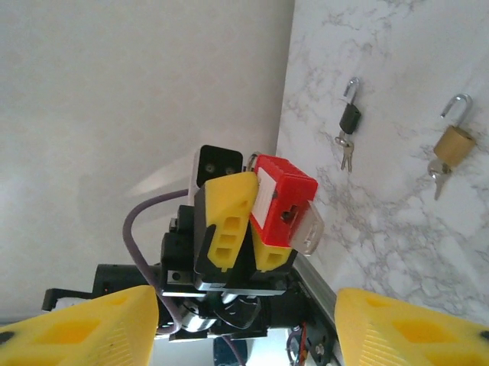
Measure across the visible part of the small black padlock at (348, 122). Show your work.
True size ~ 3.5 cm
Edge pixels: (345, 133), (355, 106)
Size in the image = sqrt((355 - 345)**2 + (133 - 106)**2) = 29 px
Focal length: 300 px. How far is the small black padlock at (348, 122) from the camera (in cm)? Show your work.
Depth = focal length * true size / size in the image = 300 * 3.5 / 29 = 36.2 cm
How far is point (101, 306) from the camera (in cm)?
7.6
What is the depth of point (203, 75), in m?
0.66
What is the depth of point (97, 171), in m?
0.66
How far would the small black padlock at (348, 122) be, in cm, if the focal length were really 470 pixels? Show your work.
Depth = focal length * true size / size in the image = 470 * 3.5 / 29 = 56.7 cm
